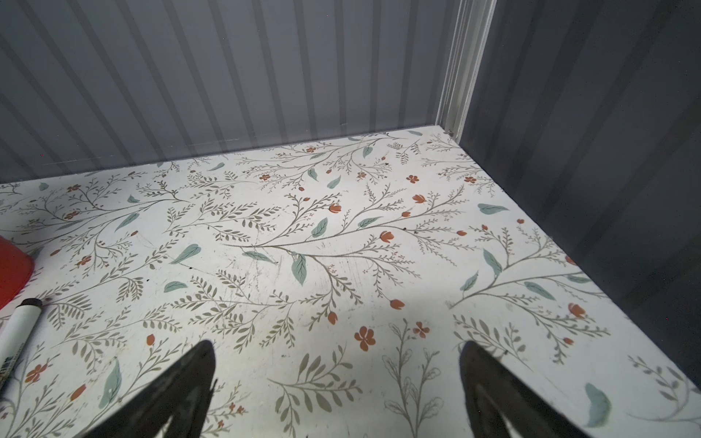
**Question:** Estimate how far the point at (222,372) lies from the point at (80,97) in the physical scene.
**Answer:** I get 45.9 cm.

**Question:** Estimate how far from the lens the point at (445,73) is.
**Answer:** Close to 43.0 cm.

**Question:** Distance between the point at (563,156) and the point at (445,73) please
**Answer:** It's about 23.7 cm.

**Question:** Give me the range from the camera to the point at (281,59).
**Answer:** I'd estimate 38.2 cm.

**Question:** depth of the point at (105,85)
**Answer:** Around 37.1 cm.

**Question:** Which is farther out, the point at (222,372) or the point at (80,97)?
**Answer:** The point at (80,97) is the farther one.

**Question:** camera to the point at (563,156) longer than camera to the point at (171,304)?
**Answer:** yes

